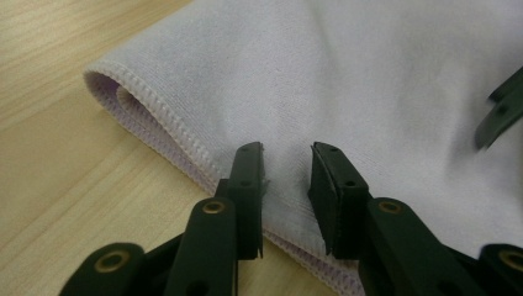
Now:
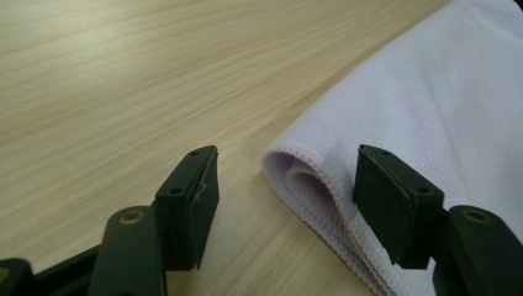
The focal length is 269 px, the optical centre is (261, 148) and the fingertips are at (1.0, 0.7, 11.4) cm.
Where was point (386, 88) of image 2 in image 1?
[254, 1]
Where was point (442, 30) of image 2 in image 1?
out of view
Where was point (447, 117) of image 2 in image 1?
[328, 29]
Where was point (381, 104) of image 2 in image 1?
[244, 16]
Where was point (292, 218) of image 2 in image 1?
[140, 147]
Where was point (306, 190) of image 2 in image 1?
[146, 114]
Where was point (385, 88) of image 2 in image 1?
[252, 1]
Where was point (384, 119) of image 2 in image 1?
[245, 31]
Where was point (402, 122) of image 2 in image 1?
[269, 35]
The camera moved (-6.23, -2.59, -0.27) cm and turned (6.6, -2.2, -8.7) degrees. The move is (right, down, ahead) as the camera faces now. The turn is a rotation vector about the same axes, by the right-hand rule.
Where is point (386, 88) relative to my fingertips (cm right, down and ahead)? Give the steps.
In image 1: (254, 1)
Lens distortion: small
Corrected for the turn = (254, 1) rotated by (-6.6, 2.2, 8.7) degrees = (283, 40)
Shift in x = 283 - 386 = -103 px
Pixels from centre = 283 - 261 = 22 px
Depth = (focal length * move right - pixels from centre * move ahead) / shift = (269 * (-6.23) - 22 * (-0.27)) / (-103) = (-1675.87 - (-5.94)) / (-103) = -1669.93 / (-103) = 16.2 cm
Right of the camera = (x - centre x) * depth / focal length = (386 - 261) * 16.2 / 269 = 7.5 cm
Down from the camera = (y - centre y) * depth / focal length = (88 - 148) * 16.2 / 269 = -3.6 cm
From the fingertips = (right, down, depth) - fingertips = (7.5, -3.6, 16.2) - (1.0, 0.7, 11.4) = (6.5, -4.3, 4.8) cm
Between the fingers? no
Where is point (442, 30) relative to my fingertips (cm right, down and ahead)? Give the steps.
In image 1: out of view, so can't triangulate
Depth by eye ~ 22.0 cm
Right of the camera ~ 15.0 cm
Down from the camera ~ -9.8 cm
From the fingertips = (right, down, depth) - fingertips = (15.0, -9.8, 22.0) - (1.0, 0.7, 11.4) = (14.0, -10.5, 10.6) cm
Between the fingers? no
